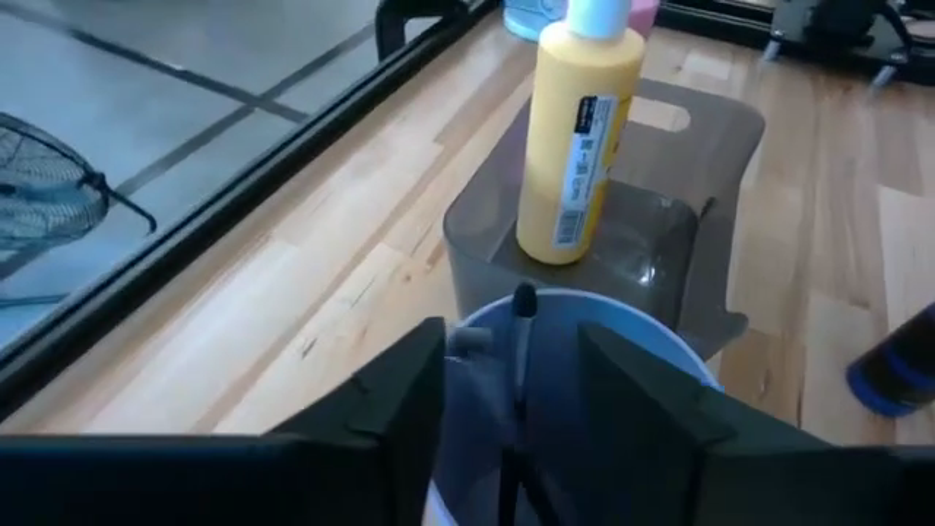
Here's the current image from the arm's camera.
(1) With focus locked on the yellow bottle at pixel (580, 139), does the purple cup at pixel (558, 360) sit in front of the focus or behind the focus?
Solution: in front of the focus
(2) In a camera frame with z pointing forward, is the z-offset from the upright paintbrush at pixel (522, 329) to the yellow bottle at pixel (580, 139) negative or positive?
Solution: positive
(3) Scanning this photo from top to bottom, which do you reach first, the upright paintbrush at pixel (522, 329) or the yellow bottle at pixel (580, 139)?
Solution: the yellow bottle
